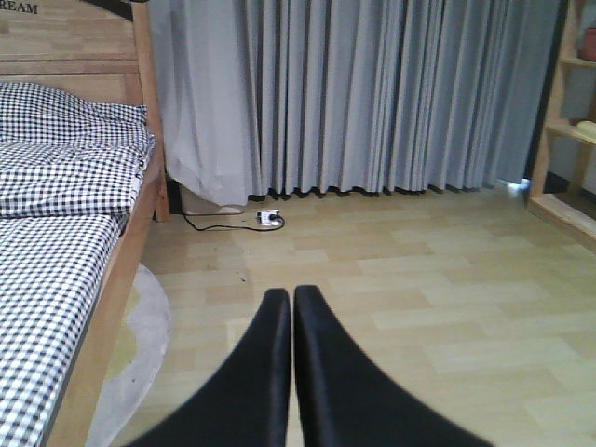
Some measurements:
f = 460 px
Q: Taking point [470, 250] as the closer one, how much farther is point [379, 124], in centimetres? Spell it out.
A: Forty centimetres
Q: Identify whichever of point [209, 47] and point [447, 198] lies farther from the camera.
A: Point [447, 198]
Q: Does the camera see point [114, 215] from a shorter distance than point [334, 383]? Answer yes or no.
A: No
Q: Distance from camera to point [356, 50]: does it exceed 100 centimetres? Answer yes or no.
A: Yes
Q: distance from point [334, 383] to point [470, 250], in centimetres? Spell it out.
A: Two hundred twenty centimetres
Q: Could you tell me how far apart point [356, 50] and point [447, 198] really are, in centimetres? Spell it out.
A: One hundred centimetres
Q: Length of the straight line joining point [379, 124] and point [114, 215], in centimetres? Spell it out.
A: One hundred sixty-three centimetres
